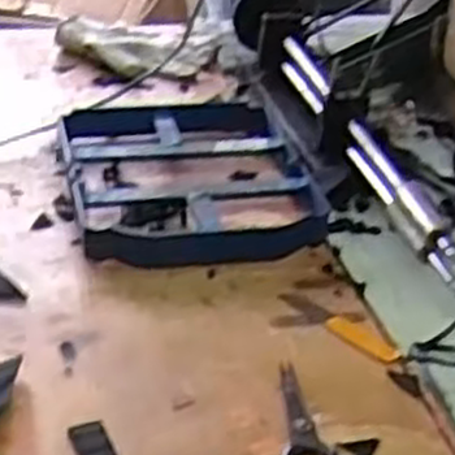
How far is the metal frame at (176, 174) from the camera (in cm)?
92.2
